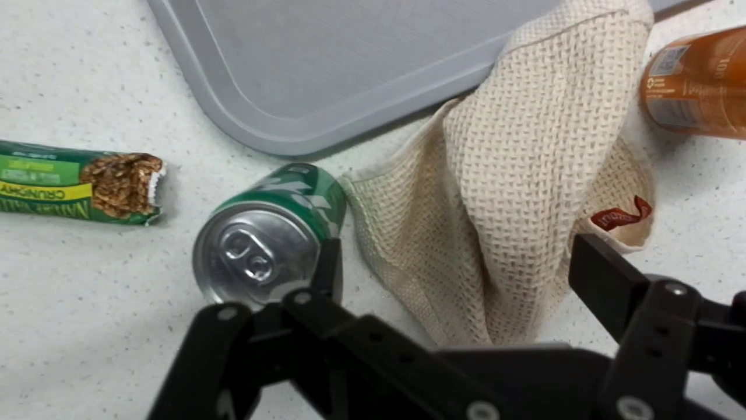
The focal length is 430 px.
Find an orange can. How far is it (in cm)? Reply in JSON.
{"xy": [700, 88], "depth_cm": 21.5}
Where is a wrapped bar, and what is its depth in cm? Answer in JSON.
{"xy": [116, 184], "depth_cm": 24.8}
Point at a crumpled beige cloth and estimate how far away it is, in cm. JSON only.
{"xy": [524, 146], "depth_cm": 19.8}
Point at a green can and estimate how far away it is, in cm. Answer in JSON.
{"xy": [266, 231], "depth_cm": 17.1}
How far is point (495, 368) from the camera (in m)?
0.089
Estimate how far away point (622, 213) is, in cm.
23.5
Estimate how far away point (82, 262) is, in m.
0.282
